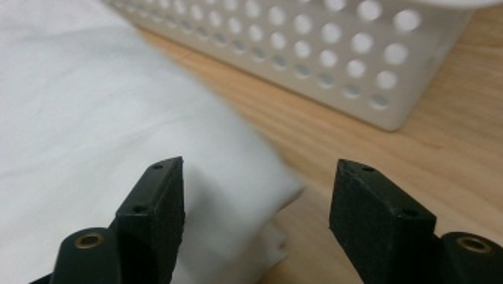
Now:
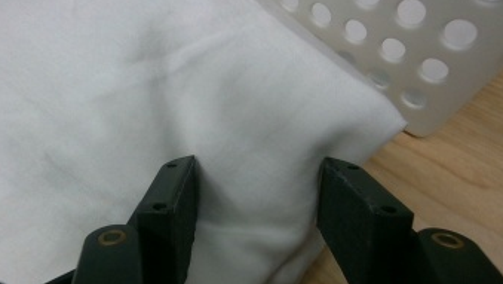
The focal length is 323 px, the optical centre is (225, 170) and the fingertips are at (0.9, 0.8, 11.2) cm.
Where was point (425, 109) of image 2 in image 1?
[388, 109]
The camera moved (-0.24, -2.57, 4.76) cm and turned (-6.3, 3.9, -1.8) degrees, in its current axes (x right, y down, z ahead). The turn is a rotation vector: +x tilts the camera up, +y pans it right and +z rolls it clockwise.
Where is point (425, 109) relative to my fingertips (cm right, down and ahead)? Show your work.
In image 1: (388, 109)
Lens distortion: small
Without the rotation = (388, 109) rotated by (6.3, -3.9, 1.8) degrees = (367, 79)
Parallax in x = 367 - 425 = -58 px
Pixels from centre = 367 - 225 = 142 px
Depth = (focal length * move right - pixels from centre * move ahead) / parallax = (323 * (-0.24) - 142 * 4.76) / (-58) = (-77.52 - 675.92) / (-58) = -753.44 / (-58) = 13.0 cm
Right of the camera = (x - centre x) * depth / focal length = (425 - 225) * 13.0 / 323 = 8.0 cm
Down from the camera = (y - centre y) * depth / focal length = (109 - 170) * 13.0 / 323 = -2.5 cm
Offset = (right, down, depth) - fingertips = (8.0, -2.5, 13.0) - (0.9, 0.8, 11.2) = (7.1, -3.3, 1.8) cm
Between the fingers? no
